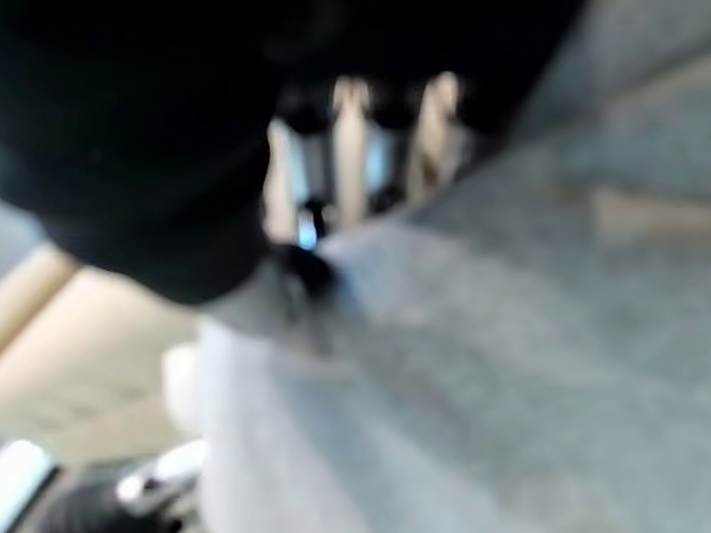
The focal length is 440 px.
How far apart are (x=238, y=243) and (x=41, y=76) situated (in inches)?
1.25

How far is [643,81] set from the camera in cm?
8.7

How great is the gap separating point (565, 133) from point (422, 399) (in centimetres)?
6.3

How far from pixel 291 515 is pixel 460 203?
0.077m

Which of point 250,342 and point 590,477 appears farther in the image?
point 250,342

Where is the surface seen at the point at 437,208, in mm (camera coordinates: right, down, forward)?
(19, -13, 103)

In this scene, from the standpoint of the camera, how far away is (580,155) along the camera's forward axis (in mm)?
91

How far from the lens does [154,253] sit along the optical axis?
0.063m

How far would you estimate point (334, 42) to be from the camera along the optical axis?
0.219 ft

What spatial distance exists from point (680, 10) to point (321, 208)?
87 millimetres

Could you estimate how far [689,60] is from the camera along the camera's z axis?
8.3 centimetres

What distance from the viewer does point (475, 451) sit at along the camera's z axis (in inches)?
2.90

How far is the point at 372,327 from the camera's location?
93 millimetres

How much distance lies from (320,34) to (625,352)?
6.9 cm

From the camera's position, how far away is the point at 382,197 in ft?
0.406

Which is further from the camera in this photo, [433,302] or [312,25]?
[433,302]

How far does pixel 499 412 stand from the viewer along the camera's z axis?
0.075 meters

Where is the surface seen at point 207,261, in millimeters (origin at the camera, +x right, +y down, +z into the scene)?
(-23, -1, 68)

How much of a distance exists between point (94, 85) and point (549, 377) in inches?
2.99

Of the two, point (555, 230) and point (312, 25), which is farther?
point (555, 230)

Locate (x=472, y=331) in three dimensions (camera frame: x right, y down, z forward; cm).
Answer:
(2.3, 1.3, 8.4)
